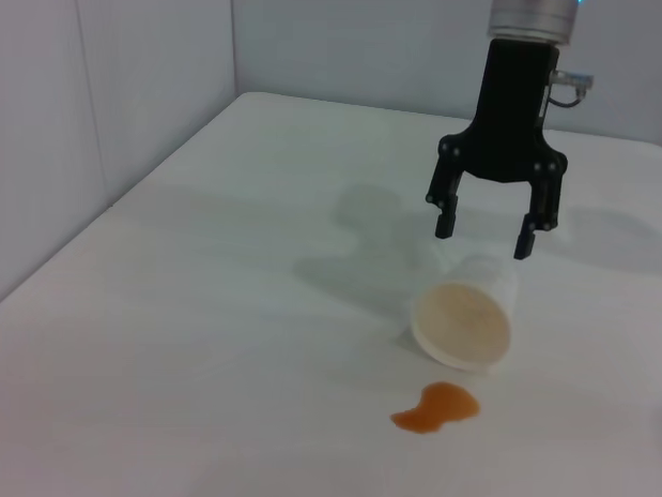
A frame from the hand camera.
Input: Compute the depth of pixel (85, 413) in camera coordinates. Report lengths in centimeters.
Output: Estimated at 41.8 cm.
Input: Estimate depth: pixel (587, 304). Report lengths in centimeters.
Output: About 55.6 cm.
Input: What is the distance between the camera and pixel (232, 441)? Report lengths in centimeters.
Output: Somewhere near 40.7 cm.
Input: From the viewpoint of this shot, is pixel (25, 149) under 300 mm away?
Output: No
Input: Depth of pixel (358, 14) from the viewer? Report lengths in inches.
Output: It's 32.5 in away.
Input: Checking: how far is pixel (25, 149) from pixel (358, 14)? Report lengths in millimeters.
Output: Just about 477 mm.
